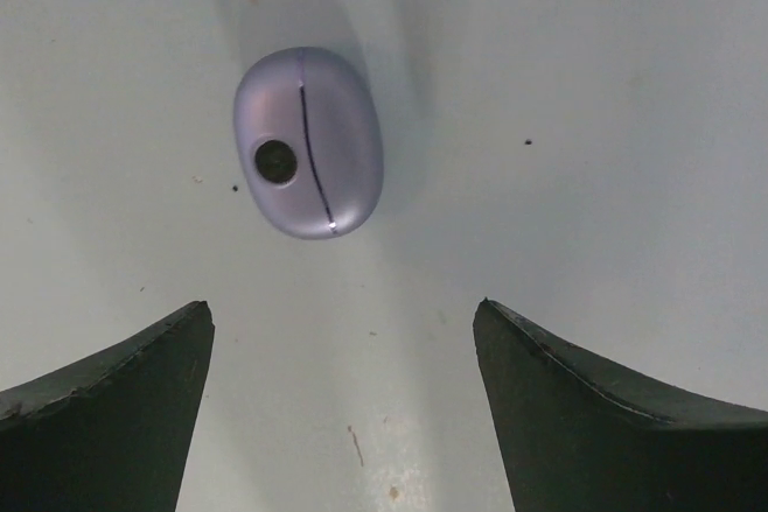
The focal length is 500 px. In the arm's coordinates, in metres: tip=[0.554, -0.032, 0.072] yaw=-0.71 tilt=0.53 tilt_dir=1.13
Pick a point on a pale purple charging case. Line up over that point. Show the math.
Pale purple charging case: at (308, 133)
Spot straight below the gripper: (363, 247)
Gap right in the picture ≈ -0.015 m
Gap up in the picture ≈ 0.048 m
Picture right, in the arm's axes = (cos(yaw), sin(yaw)) = (cos(-0.71), sin(-0.71)) = (0.758, -0.652)
Picture up, in the arm's axes = (-sin(yaw), cos(yaw)) = (0.652, 0.758)
Move = gap right * picture right + gap up * picture up = -0.015 * (0.758, -0.652) + 0.048 * (0.652, 0.758) = (0.020, 0.046) m
New position = tip + move = (0.554, -0.032) + (0.020, 0.046) = (0.574, 0.014) m
Distance to move = sqrt(0.020^2 + 0.046^2) = 0.050 m
Lined up already (within 0.02 m)? 0.050 >= 0.02, so no
